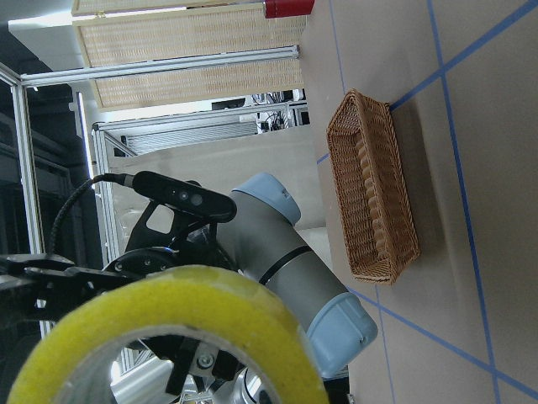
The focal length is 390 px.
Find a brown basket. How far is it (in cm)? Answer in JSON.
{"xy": [378, 201], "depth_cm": 62.4}
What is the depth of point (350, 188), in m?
0.857
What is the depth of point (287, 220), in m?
0.431
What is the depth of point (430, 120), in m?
0.560
